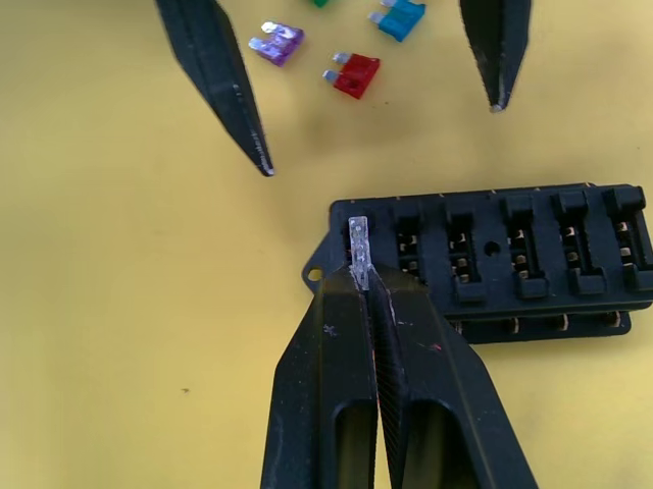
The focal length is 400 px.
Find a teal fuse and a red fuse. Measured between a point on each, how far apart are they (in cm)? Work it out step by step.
Teal fuse: pixel (395, 24), depth ≈ 15.1 cm
Red fuse: pixel (357, 73), depth ≈ 14.7 cm
Offset across the image ≈ 2.5 cm
Depth offset = 15.1 − 14.7 = 0.4 cm
Total distance = √(offset across the image² + depth offset²) = √(2.5² + 0.4²) = 2.5 cm
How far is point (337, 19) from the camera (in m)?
0.16
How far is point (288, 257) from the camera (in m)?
0.13
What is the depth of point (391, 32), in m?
0.15
